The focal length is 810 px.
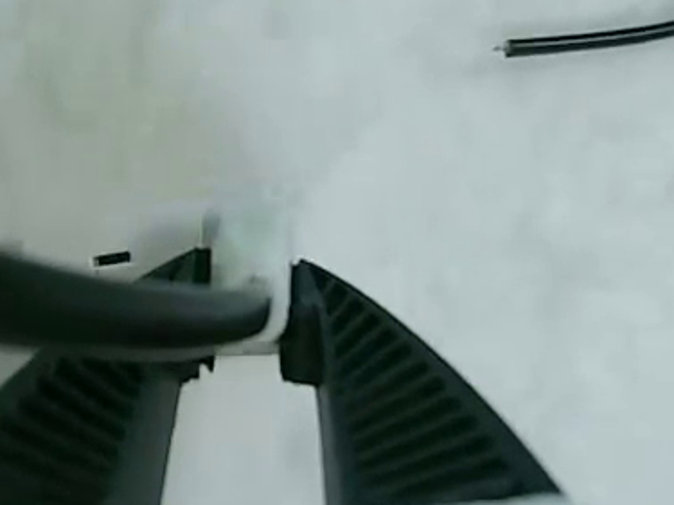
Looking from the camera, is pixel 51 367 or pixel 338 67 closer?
pixel 51 367

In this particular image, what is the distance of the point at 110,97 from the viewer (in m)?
0.161

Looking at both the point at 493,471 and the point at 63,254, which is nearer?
the point at 493,471

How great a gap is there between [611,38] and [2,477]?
0.435ft

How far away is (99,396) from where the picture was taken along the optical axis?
0.100m

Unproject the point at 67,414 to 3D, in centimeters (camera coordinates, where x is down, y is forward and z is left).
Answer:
(1.9, 9.7, 3.2)

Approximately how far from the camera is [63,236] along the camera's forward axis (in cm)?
15.9

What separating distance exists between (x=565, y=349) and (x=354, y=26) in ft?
0.247

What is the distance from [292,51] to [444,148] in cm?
3.6

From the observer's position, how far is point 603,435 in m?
0.159

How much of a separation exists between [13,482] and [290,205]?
0.084 metres

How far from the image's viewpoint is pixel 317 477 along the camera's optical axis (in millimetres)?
158

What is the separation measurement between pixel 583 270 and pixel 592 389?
0.073ft

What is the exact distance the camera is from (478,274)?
15.9 cm

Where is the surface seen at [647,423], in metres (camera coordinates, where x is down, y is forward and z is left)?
(0.031, 0.159, -0.058)

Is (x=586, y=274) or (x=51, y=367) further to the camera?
(x=586, y=274)

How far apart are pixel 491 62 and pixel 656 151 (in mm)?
36

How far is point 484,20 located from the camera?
6.36 inches

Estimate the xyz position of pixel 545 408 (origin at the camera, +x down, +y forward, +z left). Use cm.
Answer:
(2.9, 15.9, -3.9)

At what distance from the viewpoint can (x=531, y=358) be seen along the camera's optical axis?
0.521ft

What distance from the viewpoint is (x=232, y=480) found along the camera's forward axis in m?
0.158
